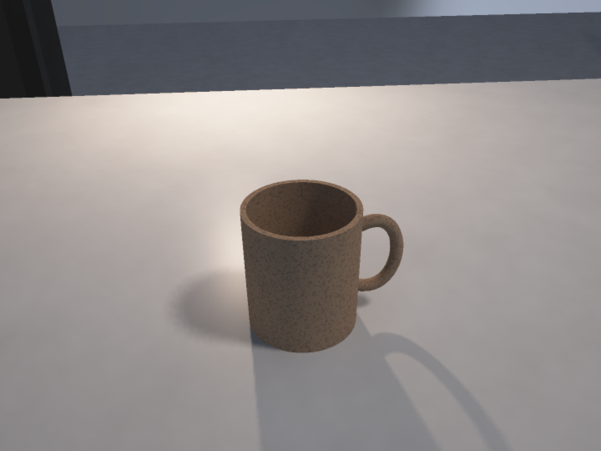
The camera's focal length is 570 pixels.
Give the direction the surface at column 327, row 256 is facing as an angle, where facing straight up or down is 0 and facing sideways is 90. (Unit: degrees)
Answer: roughly 89 deg
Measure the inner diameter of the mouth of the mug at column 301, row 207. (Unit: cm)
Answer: roughly 7.8 cm
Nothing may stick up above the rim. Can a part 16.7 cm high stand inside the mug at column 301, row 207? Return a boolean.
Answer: false
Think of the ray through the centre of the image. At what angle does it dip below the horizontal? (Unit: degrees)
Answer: roughly 31 deg
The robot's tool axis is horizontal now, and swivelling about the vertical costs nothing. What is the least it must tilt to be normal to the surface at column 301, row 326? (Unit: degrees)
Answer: roughly 1 deg
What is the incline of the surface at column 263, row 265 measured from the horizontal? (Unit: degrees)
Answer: roughly 89 deg
